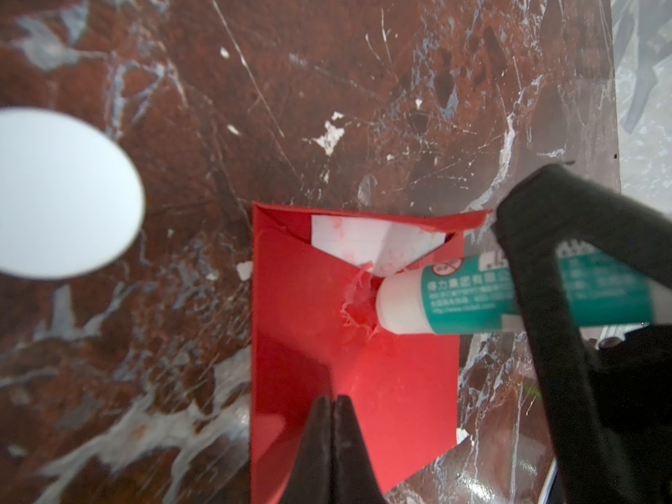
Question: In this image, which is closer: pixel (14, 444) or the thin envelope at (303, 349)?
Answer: Pixel (14, 444).

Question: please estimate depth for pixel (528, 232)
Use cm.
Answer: About 6.7 centimeters.

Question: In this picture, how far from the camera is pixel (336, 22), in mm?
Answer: About 96 millimeters.

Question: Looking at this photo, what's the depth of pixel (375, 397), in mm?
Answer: About 112 millimeters.

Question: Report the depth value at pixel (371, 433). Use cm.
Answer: About 11.2 centimeters.

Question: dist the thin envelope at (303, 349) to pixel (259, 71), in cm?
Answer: About 8.0 centimeters.

